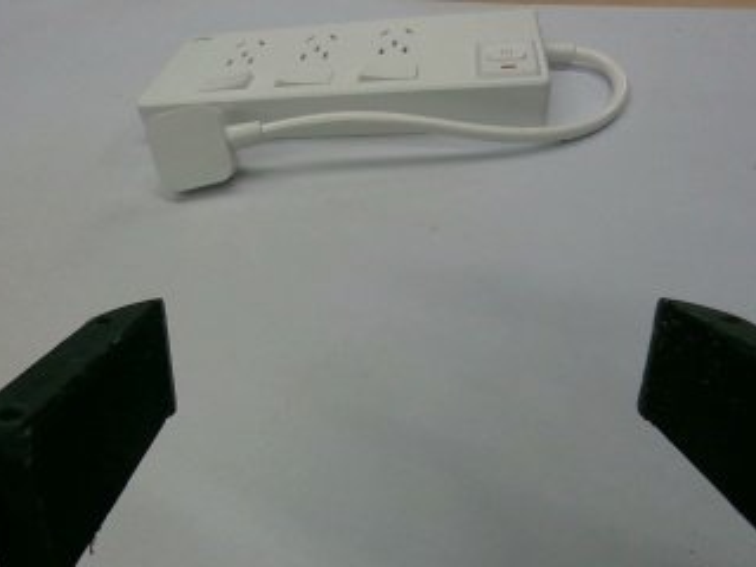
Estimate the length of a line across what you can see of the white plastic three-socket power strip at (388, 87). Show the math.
Actual size ≈ 23.7 cm
Edge pixels: (146, 119), (607, 59)
Size in the image = √((607 − 146)² + (119 − 59)²) = 465 px
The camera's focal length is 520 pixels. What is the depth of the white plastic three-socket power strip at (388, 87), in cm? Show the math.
Depth = focal length × actual size ÷ size in the image = 520 × 23.7 ÷ 465 = 26.5 cm
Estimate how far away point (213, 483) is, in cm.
15.1
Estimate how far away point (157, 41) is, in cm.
39.9
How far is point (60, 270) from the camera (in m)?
0.227
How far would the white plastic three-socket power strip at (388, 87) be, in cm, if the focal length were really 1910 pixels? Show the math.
Depth = focal length × actual size ÷ size in the image = 1910 × 23.7 ÷ 465 = 97.3 cm
